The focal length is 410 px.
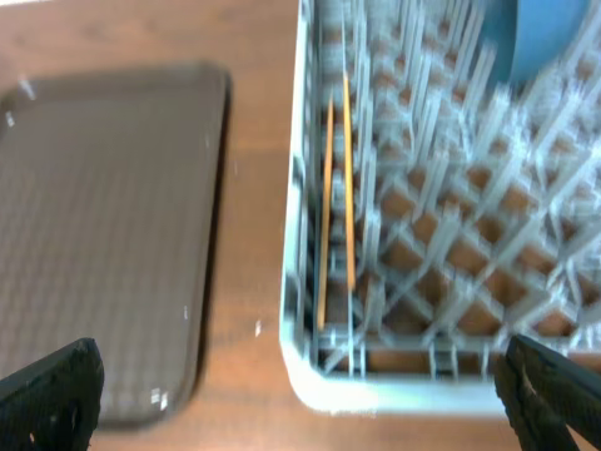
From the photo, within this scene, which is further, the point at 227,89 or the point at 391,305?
the point at 227,89

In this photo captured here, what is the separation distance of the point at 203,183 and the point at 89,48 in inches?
11.94

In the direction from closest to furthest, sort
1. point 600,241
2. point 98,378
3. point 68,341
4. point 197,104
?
point 98,378 → point 600,241 → point 68,341 → point 197,104

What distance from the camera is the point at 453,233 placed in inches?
12.55

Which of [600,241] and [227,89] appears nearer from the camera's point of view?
[600,241]

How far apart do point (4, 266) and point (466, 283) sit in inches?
17.24

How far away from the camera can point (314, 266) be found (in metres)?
0.35

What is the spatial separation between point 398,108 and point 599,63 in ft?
0.69

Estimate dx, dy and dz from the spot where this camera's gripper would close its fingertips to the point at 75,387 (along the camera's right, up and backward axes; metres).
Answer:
(-0.046, 0.000, 0.010)

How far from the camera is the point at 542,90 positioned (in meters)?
0.38

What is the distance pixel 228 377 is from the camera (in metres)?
0.33

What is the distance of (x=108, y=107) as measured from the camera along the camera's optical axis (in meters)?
0.49

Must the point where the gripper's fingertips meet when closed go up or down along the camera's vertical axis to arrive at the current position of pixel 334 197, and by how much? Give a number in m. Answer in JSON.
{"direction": "up", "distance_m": 0.061}

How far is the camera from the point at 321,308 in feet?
1.07

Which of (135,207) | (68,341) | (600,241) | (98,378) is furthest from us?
(135,207)

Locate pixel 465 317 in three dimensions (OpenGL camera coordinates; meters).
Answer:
(0.131, -0.073, -0.325)

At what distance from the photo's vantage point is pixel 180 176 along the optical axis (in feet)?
1.40

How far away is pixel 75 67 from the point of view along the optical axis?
1.748 ft

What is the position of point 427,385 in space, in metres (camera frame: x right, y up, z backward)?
(0.090, -0.113, -0.290)

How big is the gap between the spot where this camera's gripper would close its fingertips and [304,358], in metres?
0.19

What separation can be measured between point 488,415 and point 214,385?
0.21m

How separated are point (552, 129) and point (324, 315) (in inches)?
9.67

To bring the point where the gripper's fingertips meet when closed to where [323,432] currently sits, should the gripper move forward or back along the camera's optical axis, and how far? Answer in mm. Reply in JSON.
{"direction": "forward", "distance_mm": 210}

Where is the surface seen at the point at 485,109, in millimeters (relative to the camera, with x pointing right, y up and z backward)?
(184, 116, -406)

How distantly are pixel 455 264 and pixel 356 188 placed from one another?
0.364 feet

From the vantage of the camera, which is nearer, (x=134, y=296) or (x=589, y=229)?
(x=589, y=229)

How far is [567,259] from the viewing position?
323 mm
